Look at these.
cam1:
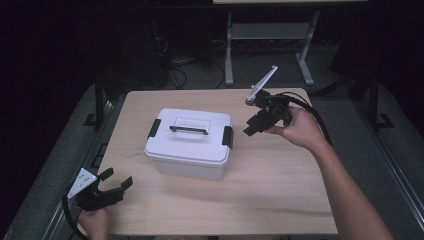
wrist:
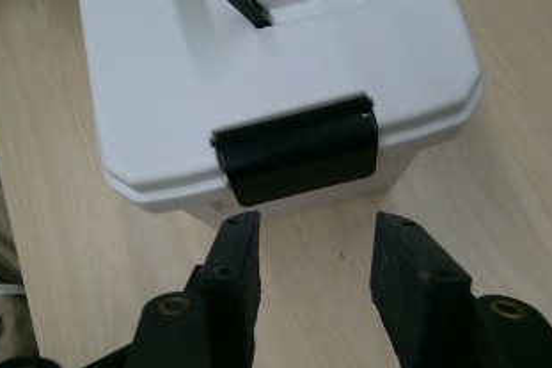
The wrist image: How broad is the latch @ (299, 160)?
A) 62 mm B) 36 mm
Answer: B
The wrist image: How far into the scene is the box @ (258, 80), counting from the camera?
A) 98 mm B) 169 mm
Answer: B
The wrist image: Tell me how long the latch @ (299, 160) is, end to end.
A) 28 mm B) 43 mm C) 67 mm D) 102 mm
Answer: C
